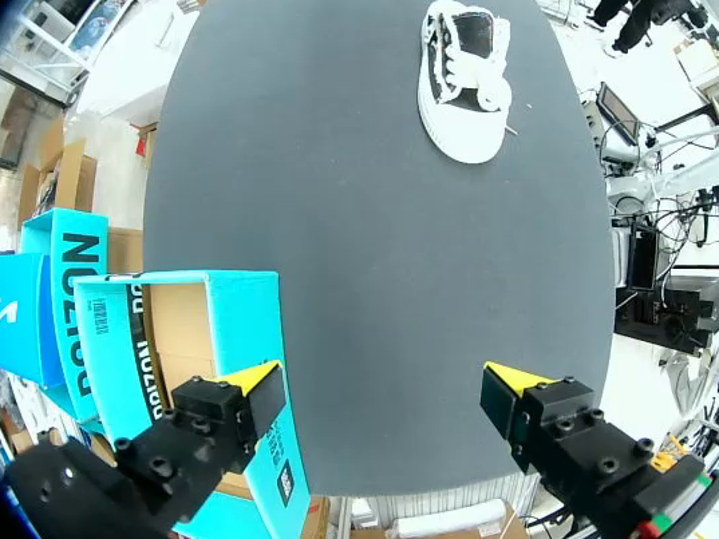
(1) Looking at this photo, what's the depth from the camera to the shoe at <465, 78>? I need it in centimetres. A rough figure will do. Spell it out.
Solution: Twenty-three centimetres
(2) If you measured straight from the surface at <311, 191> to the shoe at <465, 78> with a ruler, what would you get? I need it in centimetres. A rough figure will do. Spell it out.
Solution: Twenty-one centimetres
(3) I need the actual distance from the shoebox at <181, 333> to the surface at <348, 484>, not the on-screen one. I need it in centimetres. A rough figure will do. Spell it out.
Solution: Thirty-one centimetres
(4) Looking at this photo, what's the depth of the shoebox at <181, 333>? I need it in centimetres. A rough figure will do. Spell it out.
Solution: Thirty-two centimetres
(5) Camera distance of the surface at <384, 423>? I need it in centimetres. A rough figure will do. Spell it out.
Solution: Thirty-two centimetres
